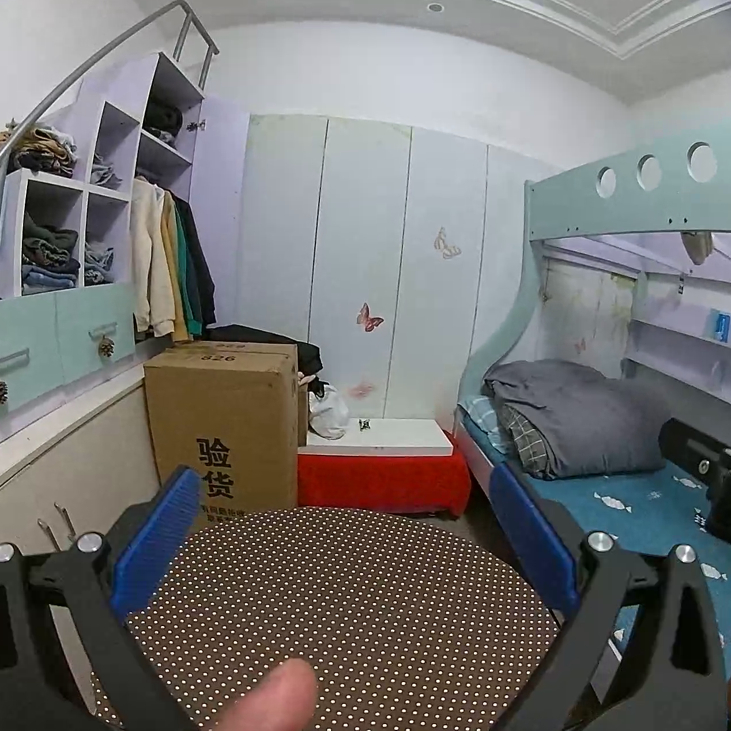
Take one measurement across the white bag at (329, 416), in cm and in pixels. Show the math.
True size ≈ 24.2 cm
Edges: (328, 384), (330, 438)
Size in the image = √((330 - 328)² + (438 - 384)²) = 54 px
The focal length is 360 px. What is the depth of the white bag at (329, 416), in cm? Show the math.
Depth = focal length × true size / size in the image = 360 × 24.2 / 54 = 161.3 cm
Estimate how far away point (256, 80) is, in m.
1.300
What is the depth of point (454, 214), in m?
1.518
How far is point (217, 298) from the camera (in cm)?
151.6
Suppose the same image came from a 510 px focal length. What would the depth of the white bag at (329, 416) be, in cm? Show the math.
Depth = focal length × true size / size in the image = 510 × 24.2 / 54 = 228.6 cm
